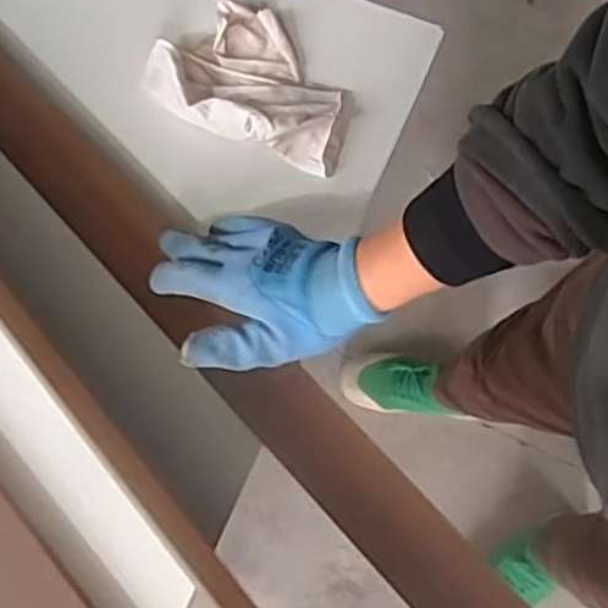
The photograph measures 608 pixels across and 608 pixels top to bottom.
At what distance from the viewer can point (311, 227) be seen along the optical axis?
2.101 ft

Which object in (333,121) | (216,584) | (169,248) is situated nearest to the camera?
(216,584)

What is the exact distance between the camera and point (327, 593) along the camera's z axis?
132.5cm

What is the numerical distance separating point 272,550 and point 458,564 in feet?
2.734

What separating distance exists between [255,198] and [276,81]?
11.2 cm

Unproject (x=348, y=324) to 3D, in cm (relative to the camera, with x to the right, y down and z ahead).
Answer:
(2.8, 1.0, 49.6)

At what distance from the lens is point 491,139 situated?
42.7 cm

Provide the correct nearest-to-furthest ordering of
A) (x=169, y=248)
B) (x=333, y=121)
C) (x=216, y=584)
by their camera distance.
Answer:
1. (x=216, y=584)
2. (x=169, y=248)
3. (x=333, y=121)

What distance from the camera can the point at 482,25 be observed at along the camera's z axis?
5.293 feet

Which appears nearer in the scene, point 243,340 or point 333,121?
point 243,340

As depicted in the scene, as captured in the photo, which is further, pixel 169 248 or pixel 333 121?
pixel 333 121

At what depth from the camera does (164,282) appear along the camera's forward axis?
1.800ft

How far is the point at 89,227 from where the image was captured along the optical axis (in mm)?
611

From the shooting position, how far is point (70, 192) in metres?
0.620

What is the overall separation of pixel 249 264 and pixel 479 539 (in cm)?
92.4

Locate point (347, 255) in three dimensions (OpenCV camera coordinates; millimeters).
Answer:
(28, -35, 502)

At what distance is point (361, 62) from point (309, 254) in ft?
0.826

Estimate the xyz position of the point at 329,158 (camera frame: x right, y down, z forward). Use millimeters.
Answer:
(21, -130, 645)

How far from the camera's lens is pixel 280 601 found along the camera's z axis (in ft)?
4.251

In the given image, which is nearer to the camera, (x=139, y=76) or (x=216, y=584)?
(x=216, y=584)

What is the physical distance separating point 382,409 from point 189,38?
0.839 meters

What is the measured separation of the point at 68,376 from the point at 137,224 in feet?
0.526

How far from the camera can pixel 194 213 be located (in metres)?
0.635
